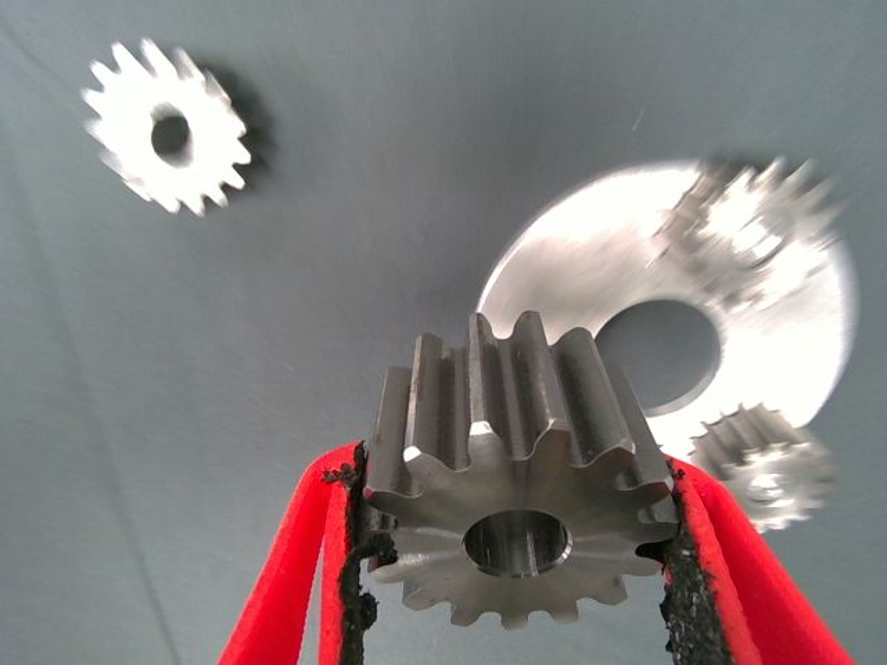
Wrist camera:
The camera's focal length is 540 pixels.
Prompt: If the camera may only move in a straight line, which of the chunky-toothed steel larger gear seen at (519, 471) or the smaller gear seen at (158, 93) is the shorter trip to bump?
1. the chunky-toothed steel larger gear 2. the smaller gear
Response: 1. the chunky-toothed steel larger gear

Prompt: In standard pixel coordinates, does the smaller gear seen at (158, 93) have a larger x-coordinate than the chunky-toothed steel larger gear seen at (519, 471)?
1. no 2. yes
Response: 1. no

Prompt: If the arm must grab whichever item is horizontally nearer the left edge of the image, which does it take, the smaller gear seen at (158, 93) or the chunky-toothed steel larger gear seen at (519, 471)?
1. the chunky-toothed steel larger gear 2. the smaller gear
Response: 2. the smaller gear

Prompt: First claim: the chunky-toothed steel larger gear seen at (519, 471) is not nearer the camera than the smaller gear seen at (158, 93). Second claim: the smaller gear seen at (158, 93) is not nearer the camera than the chunky-toothed steel larger gear seen at (519, 471). Which is mistaken, the first claim or the second claim?
1. the second claim 2. the first claim
Response: 2. the first claim

